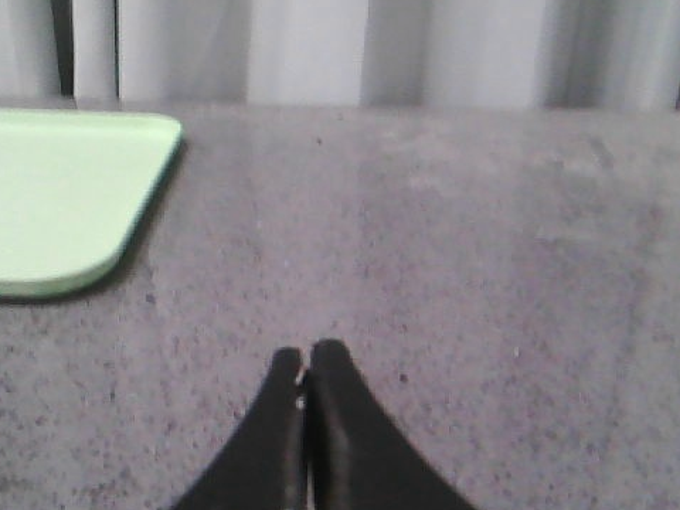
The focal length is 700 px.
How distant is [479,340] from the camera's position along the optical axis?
1.013 feet

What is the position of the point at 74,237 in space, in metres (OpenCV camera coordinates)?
(-0.144, -0.010, 0.373)

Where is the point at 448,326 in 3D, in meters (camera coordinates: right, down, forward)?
(0.048, 0.032, 0.317)

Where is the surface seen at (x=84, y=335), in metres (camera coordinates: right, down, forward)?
(-0.109, 0.034, 0.295)

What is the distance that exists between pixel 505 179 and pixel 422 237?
0.12 m

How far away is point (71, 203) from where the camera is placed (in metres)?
0.42

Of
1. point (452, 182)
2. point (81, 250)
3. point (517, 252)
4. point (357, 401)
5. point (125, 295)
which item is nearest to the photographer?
point (357, 401)

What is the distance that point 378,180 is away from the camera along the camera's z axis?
480 mm

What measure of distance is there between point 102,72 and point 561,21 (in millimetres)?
422

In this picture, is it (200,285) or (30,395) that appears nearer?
(30,395)

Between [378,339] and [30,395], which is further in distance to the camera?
[378,339]

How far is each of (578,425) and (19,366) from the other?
0.698 ft

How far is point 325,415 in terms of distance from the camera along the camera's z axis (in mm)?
90

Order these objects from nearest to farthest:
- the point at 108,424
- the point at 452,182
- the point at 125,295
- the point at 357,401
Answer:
the point at 357,401 < the point at 108,424 < the point at 125,295 < the point at 452,182

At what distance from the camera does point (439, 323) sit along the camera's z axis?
0.32m

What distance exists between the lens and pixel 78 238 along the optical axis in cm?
37.2

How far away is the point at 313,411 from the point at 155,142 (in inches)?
18.45

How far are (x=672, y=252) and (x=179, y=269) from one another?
0.27 metres

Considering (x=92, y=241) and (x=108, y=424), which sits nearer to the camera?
(x=108, y=424)

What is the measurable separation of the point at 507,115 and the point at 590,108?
0.09 meters

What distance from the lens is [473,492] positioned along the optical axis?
0.23 metres

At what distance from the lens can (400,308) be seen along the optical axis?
0.33m

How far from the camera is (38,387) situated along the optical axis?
26.3 centimetres
